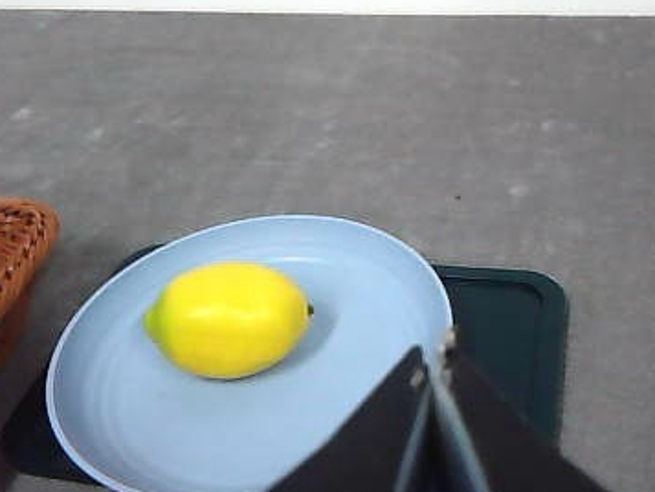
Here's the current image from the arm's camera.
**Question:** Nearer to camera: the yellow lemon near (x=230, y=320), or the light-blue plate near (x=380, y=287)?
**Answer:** yellow lemon

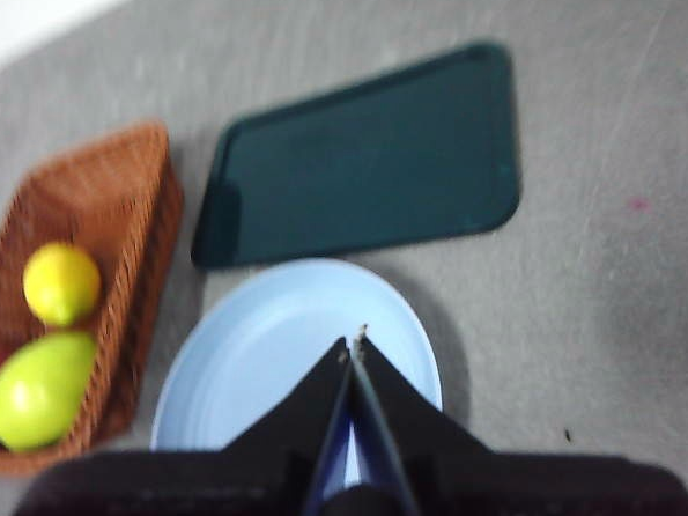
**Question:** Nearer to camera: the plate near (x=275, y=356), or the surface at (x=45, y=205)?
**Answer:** plate near (x=275, y=356)

